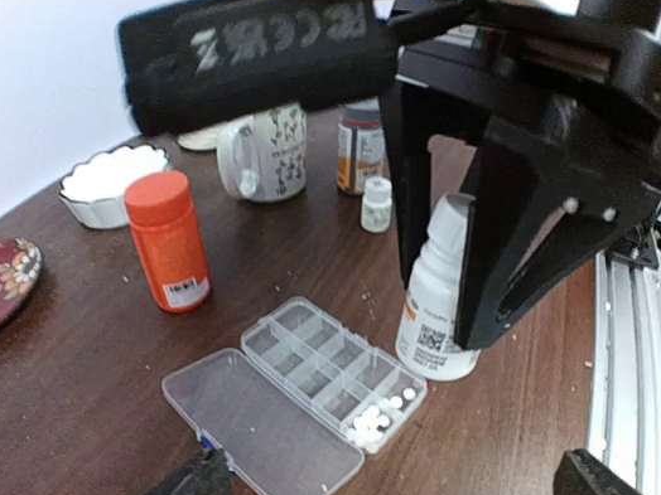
Q: Does moving the mug leftward, as the camera sees it, eat into the gap between it and the white bottle near (430, 354)?
A: no
Q: Suppose a cable pulls the mug and the white bottle near (430, 354) toward the lens at the same speed. Does the mug arrive first?
A: no
Q: To slide the white cap near (447, 228) toward the mug, which way do I push it, right or left, from the camera's view?
A: left
Q: In a y-up frame laid over the photo, is the y component of the offset vector from the mug toward the white cap near (447, 228) negative or positive?
A: negative
